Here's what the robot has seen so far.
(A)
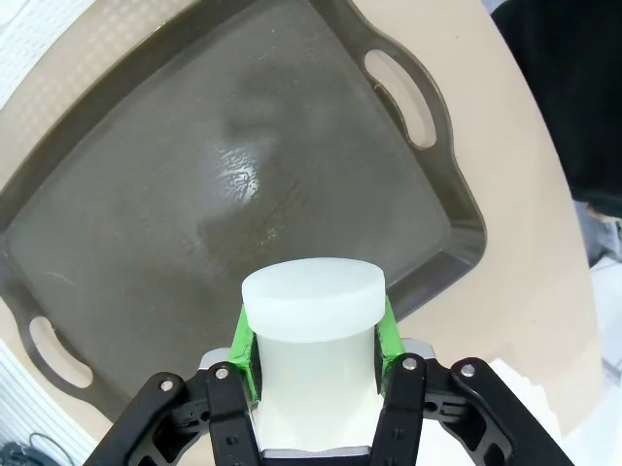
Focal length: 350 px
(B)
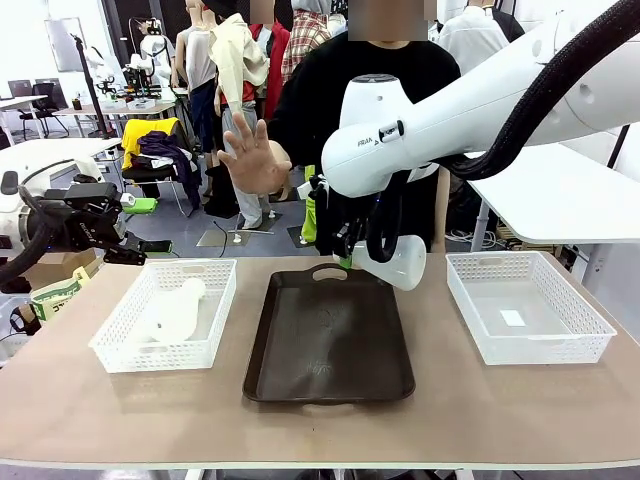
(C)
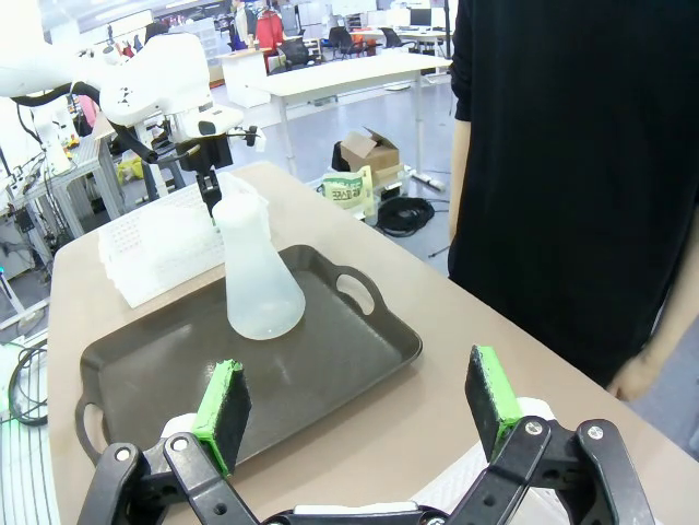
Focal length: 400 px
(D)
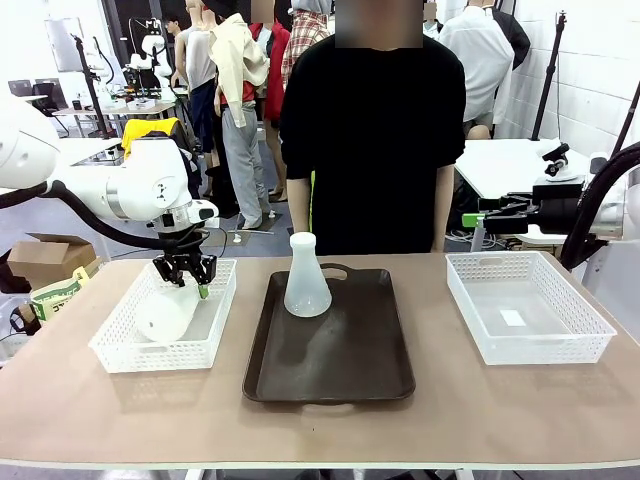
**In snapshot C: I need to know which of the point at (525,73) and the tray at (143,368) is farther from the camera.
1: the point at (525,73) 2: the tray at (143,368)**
2

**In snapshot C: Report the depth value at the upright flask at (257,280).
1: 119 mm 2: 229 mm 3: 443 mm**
3

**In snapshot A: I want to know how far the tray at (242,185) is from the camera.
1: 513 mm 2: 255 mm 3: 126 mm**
2

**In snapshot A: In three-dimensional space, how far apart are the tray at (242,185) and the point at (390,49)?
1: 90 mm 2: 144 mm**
2

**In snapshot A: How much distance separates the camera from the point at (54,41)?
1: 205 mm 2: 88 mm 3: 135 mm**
1

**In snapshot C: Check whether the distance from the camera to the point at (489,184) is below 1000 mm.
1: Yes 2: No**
1

